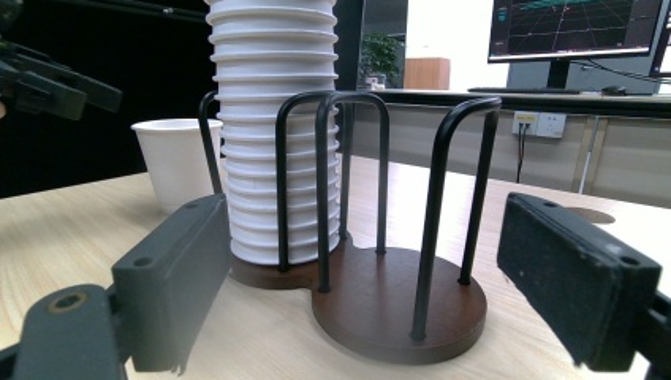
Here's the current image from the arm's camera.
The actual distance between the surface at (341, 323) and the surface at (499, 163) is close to 1.5 m.
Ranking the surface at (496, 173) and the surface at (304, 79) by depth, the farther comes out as the surface at (496, 173).
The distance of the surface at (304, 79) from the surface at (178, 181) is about 0.2 m.
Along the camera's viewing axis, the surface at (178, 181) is 0.3 m out.
